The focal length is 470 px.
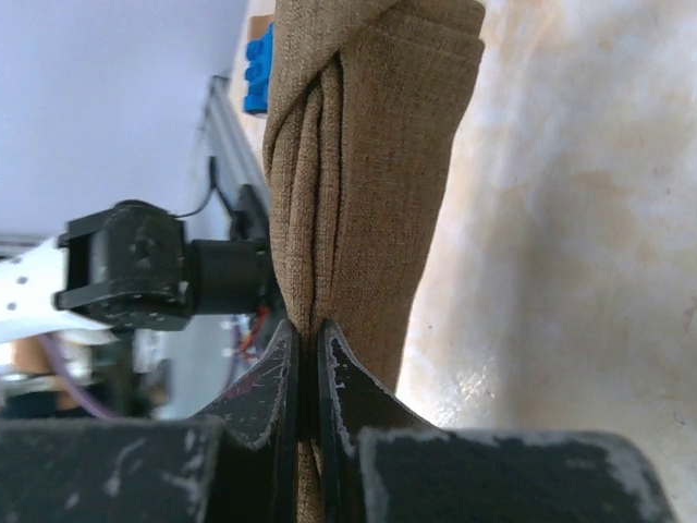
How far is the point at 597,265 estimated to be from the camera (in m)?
0.17

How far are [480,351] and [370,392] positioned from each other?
13.4 cm

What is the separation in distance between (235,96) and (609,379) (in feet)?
1.67

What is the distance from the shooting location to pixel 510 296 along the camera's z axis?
19.8 centimetres

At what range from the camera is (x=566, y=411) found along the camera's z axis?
0.17m

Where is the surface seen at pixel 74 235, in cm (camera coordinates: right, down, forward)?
(-19.8, -1.9, 32.9)

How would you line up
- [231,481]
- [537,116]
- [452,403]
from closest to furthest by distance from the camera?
1. [231,481]
2. [537,116]
3. [452,403]

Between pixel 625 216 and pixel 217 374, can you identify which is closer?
pixel 625 216

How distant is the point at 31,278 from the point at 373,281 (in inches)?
11.74

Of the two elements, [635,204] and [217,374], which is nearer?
[635,204]

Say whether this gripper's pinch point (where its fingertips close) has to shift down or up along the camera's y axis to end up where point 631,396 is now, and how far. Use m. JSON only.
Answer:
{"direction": "down", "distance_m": 0.022}

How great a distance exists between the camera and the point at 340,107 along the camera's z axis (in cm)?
13.3

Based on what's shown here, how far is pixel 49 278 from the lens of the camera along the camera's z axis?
324 millimetres

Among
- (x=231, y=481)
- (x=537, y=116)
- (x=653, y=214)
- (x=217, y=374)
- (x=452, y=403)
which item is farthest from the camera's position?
(x=217, y=374)

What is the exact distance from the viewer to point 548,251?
183 millimetres

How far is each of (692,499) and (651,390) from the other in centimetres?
3.1

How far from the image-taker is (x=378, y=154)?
0.14 m

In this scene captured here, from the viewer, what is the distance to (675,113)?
5.77 inches

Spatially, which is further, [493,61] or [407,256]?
[493,61]

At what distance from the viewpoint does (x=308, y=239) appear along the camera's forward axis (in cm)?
13.3

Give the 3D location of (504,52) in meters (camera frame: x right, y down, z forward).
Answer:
(0.067, -0.089, 0.204)

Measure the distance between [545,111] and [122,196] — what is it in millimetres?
602

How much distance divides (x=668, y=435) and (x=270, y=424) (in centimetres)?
13.4

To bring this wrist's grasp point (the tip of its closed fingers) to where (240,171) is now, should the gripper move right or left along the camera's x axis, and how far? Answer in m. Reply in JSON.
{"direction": "left", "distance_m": 0.106}

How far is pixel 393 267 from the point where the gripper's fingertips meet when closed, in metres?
0.03

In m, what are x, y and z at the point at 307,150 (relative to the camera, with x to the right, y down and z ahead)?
(-0.012, -0.031, 0.131)

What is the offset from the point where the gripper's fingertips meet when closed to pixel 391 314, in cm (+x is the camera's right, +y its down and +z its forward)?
(2.5, -0.4, 0.7)
